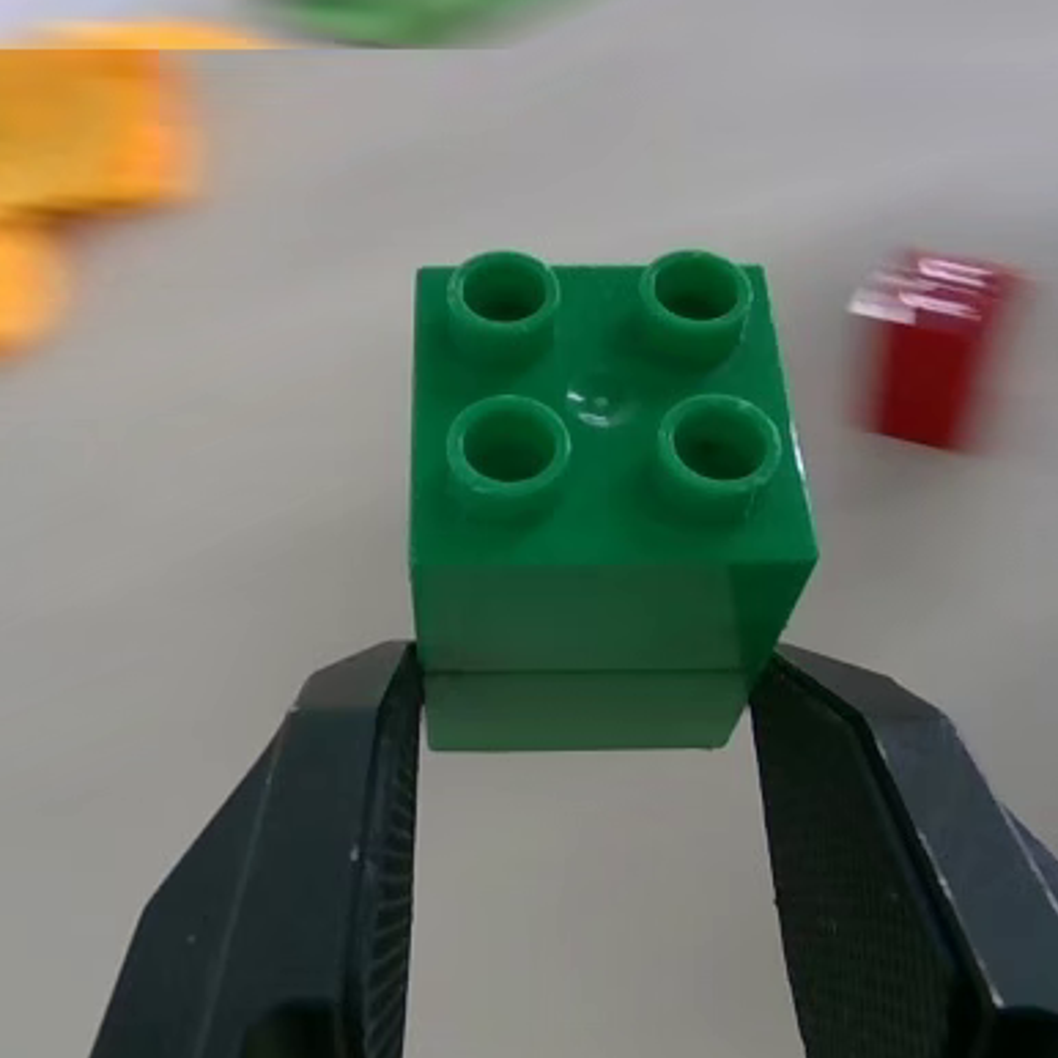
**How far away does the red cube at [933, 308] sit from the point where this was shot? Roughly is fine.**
26 centimetres

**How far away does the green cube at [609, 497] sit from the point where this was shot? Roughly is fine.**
9 centimetres

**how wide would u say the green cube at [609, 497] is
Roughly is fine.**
3 centimetres

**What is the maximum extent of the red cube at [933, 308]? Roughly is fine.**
5 centimetres

